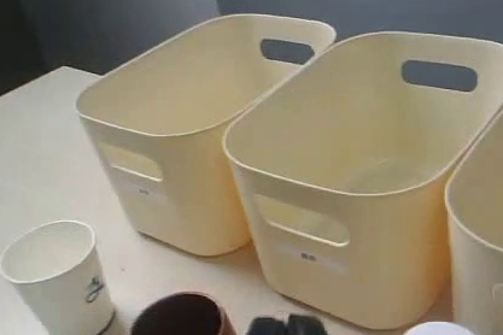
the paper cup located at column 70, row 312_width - 2.4 inches
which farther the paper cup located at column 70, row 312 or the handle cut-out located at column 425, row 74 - the handle cut-out
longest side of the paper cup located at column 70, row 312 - 4.0 inches
